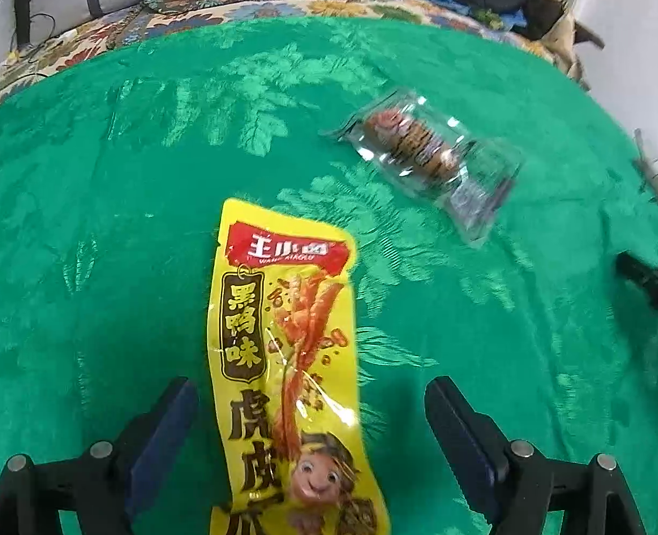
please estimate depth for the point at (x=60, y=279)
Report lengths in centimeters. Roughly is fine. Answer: 13
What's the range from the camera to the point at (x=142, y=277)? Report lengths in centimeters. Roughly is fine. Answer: 14
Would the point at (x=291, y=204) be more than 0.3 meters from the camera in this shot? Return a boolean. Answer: false
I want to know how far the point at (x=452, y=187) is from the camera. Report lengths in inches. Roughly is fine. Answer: 7
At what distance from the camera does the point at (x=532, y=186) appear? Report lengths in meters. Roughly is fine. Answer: 0.21
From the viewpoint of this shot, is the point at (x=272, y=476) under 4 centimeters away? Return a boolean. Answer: false
